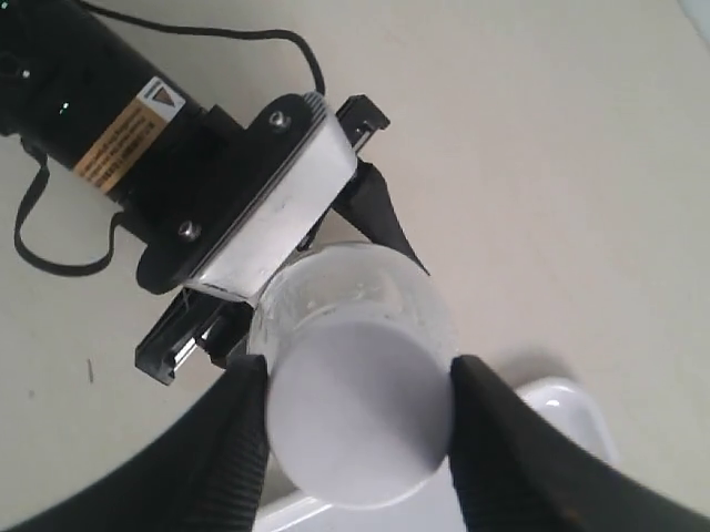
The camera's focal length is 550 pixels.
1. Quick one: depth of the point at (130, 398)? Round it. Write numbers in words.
twelve inches
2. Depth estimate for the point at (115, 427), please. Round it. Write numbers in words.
twelve inches
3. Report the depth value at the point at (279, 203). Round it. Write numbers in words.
seven inches
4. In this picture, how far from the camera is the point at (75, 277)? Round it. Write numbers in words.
thirteen inches
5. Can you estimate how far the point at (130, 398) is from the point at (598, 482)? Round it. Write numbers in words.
twelve inches
